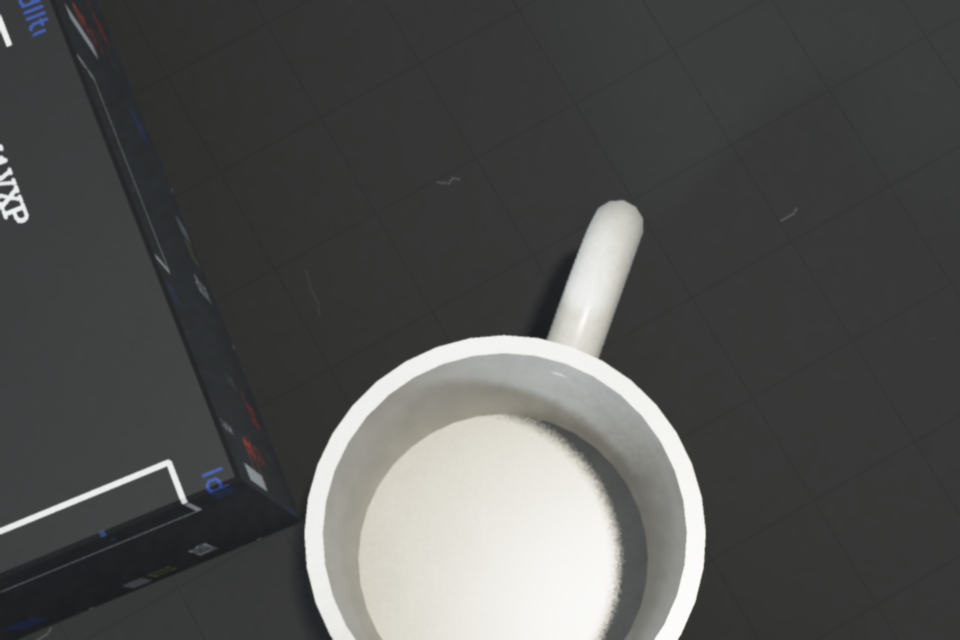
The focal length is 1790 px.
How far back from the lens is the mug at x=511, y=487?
38.5 centimetres
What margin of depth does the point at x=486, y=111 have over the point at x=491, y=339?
9.5 centimetres
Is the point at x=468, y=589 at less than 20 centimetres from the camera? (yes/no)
No
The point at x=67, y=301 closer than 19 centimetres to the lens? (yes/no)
No
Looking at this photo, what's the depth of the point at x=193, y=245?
39.8 centimetres
